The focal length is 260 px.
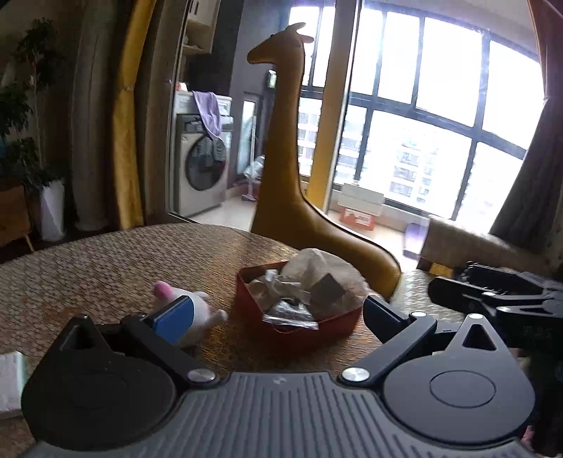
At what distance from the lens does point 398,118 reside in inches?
81.94

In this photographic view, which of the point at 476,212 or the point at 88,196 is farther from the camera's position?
the point at 476,212

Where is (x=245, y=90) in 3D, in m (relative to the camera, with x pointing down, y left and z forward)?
(-1.313, 0.307, 2.159)

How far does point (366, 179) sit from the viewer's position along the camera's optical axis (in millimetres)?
2425

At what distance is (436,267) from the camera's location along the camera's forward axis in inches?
30.04

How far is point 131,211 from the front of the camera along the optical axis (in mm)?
1528

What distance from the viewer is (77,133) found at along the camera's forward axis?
119.0 cm

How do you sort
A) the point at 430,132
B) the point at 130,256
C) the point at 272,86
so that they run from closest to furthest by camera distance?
the point at 130,256
the point at 430,132
the point at 272,86

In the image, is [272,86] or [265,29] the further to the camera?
[272,86]

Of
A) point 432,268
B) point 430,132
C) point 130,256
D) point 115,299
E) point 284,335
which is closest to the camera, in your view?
point 284,335

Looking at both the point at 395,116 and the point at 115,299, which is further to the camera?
the point at 395,116

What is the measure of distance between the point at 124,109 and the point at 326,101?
1.16 m

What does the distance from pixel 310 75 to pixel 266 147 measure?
6.191 ft

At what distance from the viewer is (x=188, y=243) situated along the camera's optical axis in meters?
0.65

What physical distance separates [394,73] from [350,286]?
2.36 m

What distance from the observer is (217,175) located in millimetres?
2122

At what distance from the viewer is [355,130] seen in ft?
7.50

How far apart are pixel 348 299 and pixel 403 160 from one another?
7.291 feet

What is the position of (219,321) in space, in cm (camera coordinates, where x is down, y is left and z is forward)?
(12.3, 8.3, 34.6)

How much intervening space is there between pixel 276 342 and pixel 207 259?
1.005 feet

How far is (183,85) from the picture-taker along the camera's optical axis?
150.7 cm

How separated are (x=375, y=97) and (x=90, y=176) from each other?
94.63 inches

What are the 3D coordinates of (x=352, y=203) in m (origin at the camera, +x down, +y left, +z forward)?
(-0.267, -0.649, 2.257)
